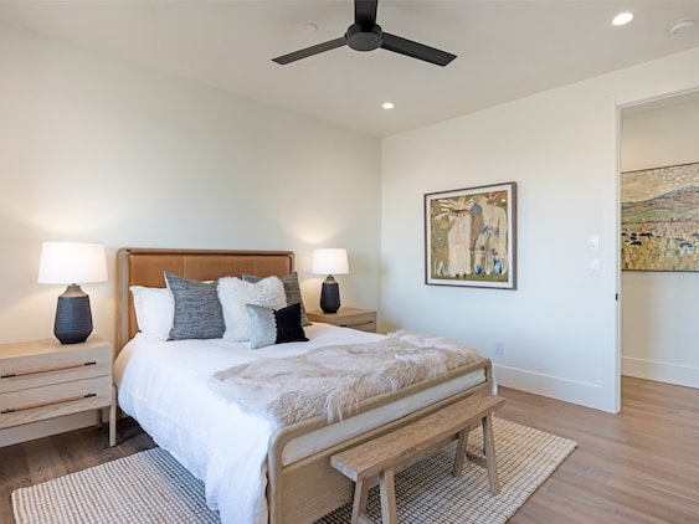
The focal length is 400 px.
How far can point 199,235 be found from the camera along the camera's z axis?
11.3 feet

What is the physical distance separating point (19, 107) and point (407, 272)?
3.66 metres

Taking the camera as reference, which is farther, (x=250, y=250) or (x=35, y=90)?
(x=250, y=250)

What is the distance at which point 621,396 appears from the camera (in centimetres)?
352

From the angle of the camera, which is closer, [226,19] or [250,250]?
[226,19]

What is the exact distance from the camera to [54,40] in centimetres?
275

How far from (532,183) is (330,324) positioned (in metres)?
2.26

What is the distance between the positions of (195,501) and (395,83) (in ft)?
10.6

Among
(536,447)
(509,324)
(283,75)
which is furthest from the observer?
(509,324)

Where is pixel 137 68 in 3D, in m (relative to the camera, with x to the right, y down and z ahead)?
(-1.62, -1.47, 3.10)

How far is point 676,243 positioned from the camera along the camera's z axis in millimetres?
3895

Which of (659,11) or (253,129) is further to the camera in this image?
(253,129)

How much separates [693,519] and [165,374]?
2.70 metres

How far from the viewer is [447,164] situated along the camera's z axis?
4.31 metres

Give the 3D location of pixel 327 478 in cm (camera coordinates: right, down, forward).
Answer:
(-9, 88, 163)

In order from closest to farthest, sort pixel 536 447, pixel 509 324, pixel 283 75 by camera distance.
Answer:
pixel 536 447 → pixel 283 75 → pixel 509 324

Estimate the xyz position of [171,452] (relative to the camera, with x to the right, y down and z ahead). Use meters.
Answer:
(-0.93, 1.00, 2.13)

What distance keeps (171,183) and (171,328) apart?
1.23 m

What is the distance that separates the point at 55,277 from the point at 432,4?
2734mm

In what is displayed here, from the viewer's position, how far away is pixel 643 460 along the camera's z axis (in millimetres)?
2397

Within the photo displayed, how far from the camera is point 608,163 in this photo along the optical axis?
3171 millimetres

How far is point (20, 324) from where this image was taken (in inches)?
104

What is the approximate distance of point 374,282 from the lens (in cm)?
493
